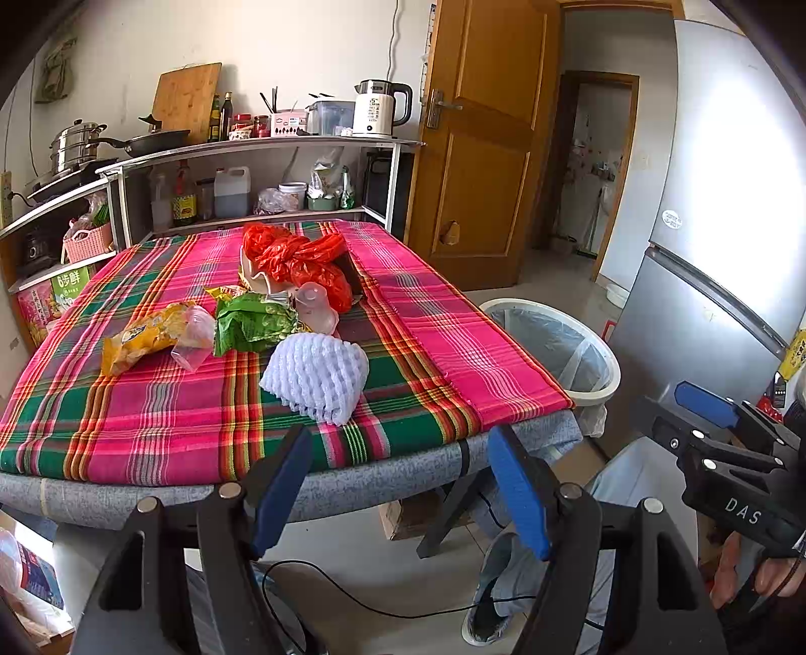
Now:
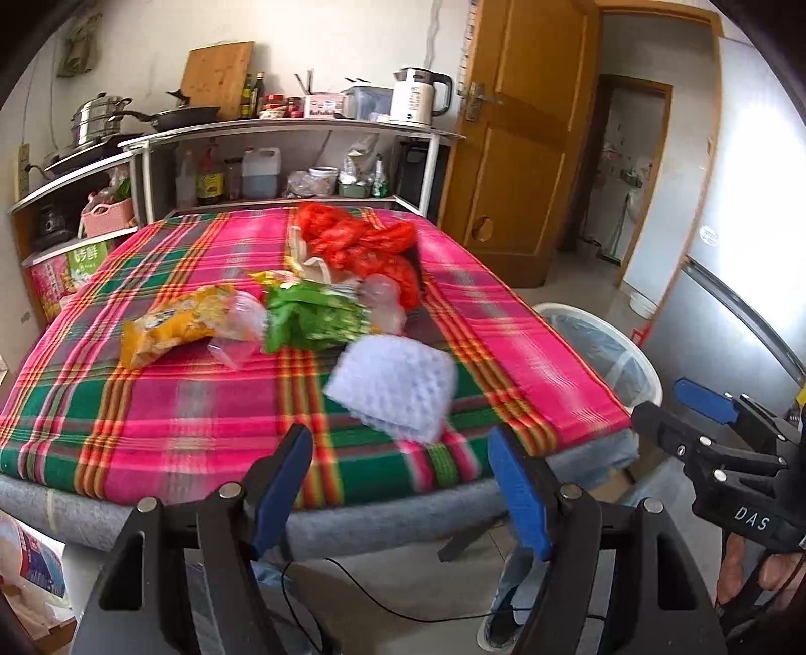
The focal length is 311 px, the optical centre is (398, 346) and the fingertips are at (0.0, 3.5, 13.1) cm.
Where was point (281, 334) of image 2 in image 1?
[227, 339]
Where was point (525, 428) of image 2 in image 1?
[442, 411]
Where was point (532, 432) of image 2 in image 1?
[449, 414]
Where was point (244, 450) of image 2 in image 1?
[195, 434]
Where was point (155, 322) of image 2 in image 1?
[129, 336]
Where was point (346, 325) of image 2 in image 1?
[280, 328]
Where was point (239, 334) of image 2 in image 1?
[197, 343]
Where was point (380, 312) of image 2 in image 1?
[313, 315]
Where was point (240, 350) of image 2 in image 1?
[197, 355]
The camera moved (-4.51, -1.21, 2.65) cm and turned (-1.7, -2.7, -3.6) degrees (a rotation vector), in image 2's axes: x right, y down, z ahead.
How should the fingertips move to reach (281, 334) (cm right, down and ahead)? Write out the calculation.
In image 1: (227, 339)
Lens distortion: too large to triangulate
Depth: about 19.8 cm
Right of the camera: about -7.9 cm
Down from the camera: about -0.8 cm
From the fingertips = (right, down, depth) - fingertips = (-7.9, -0.8, 19.8) - (0.0, 3.5, 13.1) = (-7.9, -4.3, 6.7) cm
Would the fingertips close on that exact spot? no
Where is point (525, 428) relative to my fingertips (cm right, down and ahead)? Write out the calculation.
In image 1: (442, 411)
Lens distortion: too large to triangulate
Depth: about 18.6 cm
Right of the camera: about 8.3 cm
Down from the camera: about 5.3 cm
From the fingertips = (right, down, depth) - fingertips = (8.3, 5.3, 18.6) - (0.0, 3.5, 13.1) = (8.3, 1.8, 5.5) cm
Would the fingertips close on that exact spot? no
